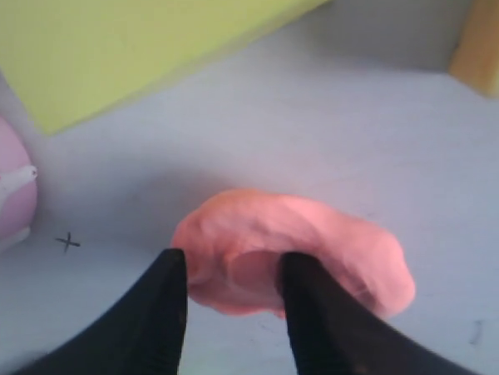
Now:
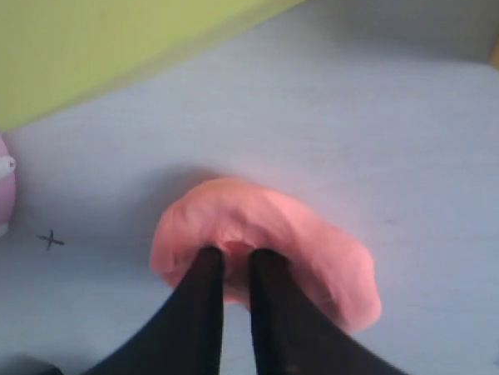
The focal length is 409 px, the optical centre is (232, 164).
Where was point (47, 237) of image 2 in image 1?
[65, 239]
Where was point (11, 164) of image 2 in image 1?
[33, 172]
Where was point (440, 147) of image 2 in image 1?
[412, 145]
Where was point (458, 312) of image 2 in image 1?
[437, 292]
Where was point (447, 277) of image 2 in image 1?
[425, 261]
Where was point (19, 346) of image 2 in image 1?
[36, 344]
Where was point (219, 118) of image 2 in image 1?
[220, 126]
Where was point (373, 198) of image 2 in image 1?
[357, 193]
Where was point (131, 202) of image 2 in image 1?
[142, 204]
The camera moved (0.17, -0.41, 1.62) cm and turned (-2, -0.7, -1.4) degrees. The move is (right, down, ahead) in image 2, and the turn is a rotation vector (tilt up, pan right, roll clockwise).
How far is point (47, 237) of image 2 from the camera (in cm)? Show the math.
Same point in image 1: (65, 239)
Lens distortion: small
Without the rotation = (65, 239) rotated by (2, 0.7, 1.4) degrees = (70, 220)
Parallax in x = 70 − 47 = 23 px
Pixels from centre = 70 − 232 = -162 px
Depth = (focal length × move right − pixels from centre × move ahead) ÷ parallax = (409 × 0.17 − (-162) × 1.62) ÷ 23 = (69.53 − (-262.44)) ÷ 23 = 331.97 ÷ 23 = 14.4 cm
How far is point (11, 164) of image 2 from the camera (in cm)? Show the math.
Same point in image 1: (33, 172)
Lens distortion: small
Without the rotation = (33, 172) rotated by (2, 0.7, 1.4) degrees = (39, 153)
Parallax in x = 39 − 11 = 28 px
Pixels from centre = 39 − 232 = -193 px
Depth = (focal length × move right − pixels from centre × move ahead) ÷ parallax = (409 × 0.17 − (-193) × 1.62) ÷ 28 = (69.53 − (-312.66)) ÷ 28 = 382.19 ÷ 28 = 13.6 cm
